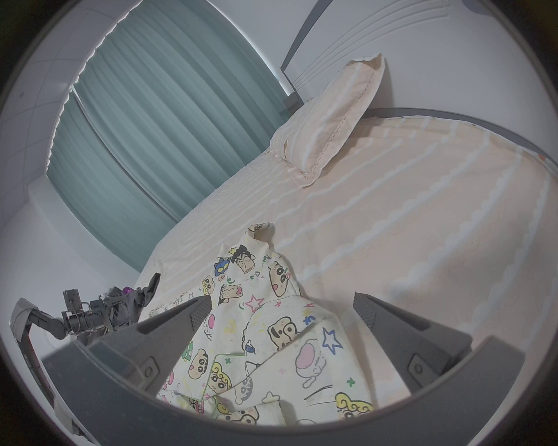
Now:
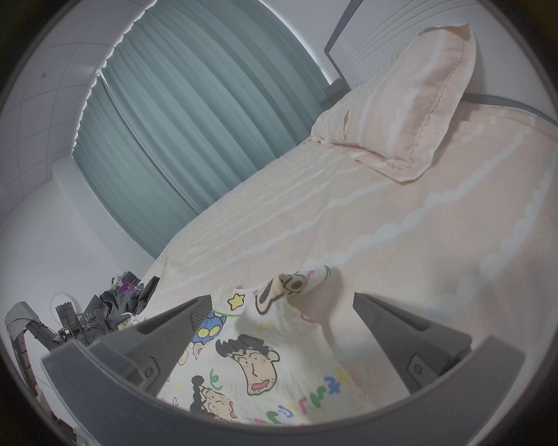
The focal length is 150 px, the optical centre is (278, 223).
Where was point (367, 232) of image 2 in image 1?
[282, 213]
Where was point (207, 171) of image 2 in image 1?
[183, 180]
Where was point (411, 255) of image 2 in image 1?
[295, 218]
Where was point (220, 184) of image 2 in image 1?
[196, 192]
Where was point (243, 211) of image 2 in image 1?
[223, 212]
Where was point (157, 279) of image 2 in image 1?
[158, 274]
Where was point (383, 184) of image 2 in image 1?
[296, 189]
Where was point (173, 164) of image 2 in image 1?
[150, 176]
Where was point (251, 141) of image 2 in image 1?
[221, 151]
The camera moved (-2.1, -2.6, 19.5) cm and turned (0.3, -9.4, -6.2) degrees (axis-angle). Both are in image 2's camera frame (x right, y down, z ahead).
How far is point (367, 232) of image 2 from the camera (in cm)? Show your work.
Match in image 1: (282, 213)
Lens distortion: too large to triangulate
Estimated depth ≈ 13.1 cm
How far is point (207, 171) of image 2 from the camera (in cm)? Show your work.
Match in image 1: (183, 180)
Lens distortion: too large to triangulate
Estimated depth ≈ 132.4 cm
